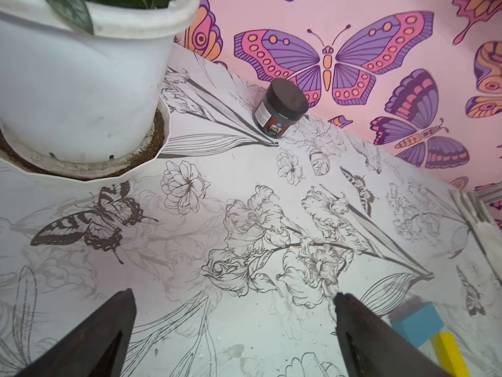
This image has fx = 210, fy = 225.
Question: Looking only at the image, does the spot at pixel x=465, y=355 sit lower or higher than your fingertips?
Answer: The spot at pixel x=465, y=355 is lower in the image.

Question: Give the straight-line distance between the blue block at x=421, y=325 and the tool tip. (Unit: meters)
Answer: Around 0.326 meters to the blue block at x=421, y=325.

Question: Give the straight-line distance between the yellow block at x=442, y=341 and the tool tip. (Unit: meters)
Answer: Around 0.357 meters to the yellow block at x=442, y=341.

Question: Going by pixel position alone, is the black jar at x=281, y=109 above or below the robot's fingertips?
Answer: The black jar at x=281, y=109 appears above the robot's fingertips in the shot.

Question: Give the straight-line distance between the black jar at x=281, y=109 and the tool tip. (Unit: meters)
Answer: Around 0.271 meters to the black jar at x=281, y=109.

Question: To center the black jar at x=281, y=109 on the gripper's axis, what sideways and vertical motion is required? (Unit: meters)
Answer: Move the gripper 0.063 meters right and 0.041 meters up.

